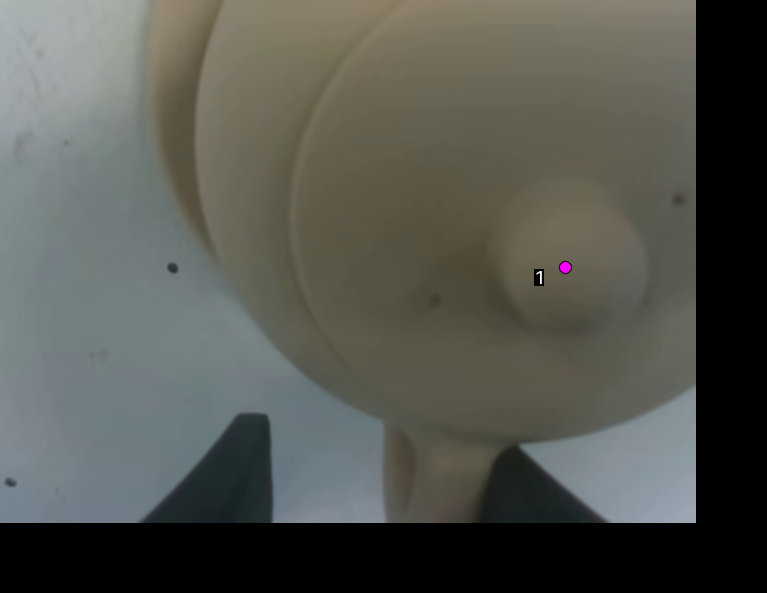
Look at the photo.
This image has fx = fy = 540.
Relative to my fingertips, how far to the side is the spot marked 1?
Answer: 2.0 cm to the right or so.
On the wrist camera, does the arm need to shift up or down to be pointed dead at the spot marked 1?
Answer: The gripper should go up.
